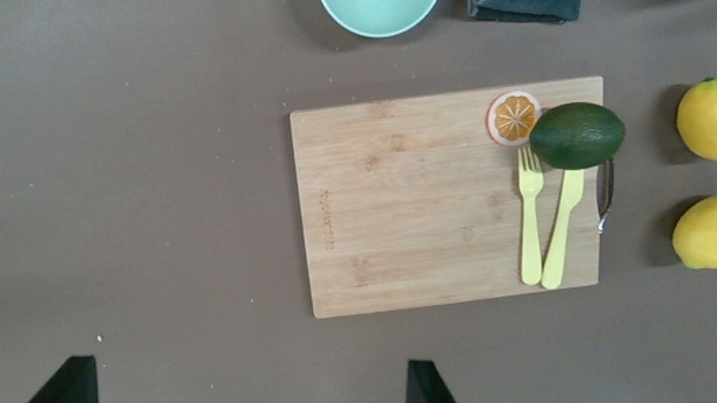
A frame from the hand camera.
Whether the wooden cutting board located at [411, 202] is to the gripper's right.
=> Yes
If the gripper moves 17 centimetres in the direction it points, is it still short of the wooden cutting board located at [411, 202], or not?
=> Yes
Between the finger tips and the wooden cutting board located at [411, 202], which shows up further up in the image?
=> The wooden cutting board located at [411, 202]
